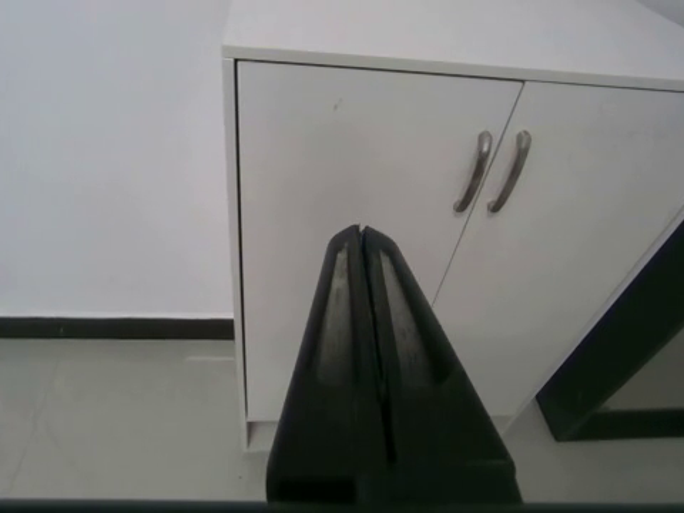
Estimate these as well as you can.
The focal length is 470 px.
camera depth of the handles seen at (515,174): 43 centimeters.
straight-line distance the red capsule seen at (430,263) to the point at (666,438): Not in the image.
